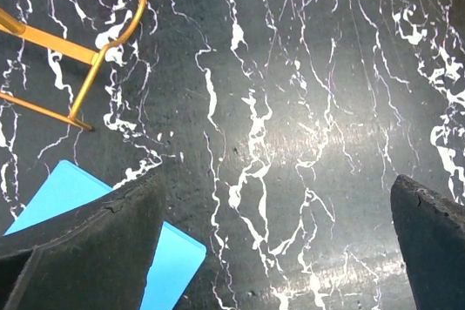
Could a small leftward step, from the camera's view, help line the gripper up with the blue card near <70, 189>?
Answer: yes
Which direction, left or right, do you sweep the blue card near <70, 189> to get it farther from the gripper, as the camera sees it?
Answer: left
